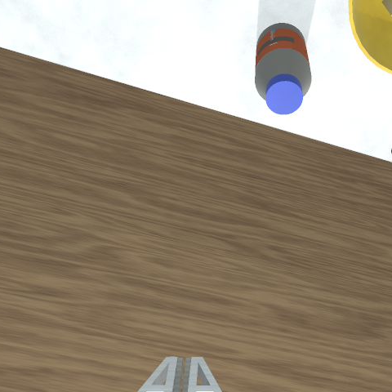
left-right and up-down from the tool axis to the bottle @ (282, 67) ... right by 0.064 m and up by 0.087 m
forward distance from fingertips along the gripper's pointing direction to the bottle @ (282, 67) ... 0.230 m
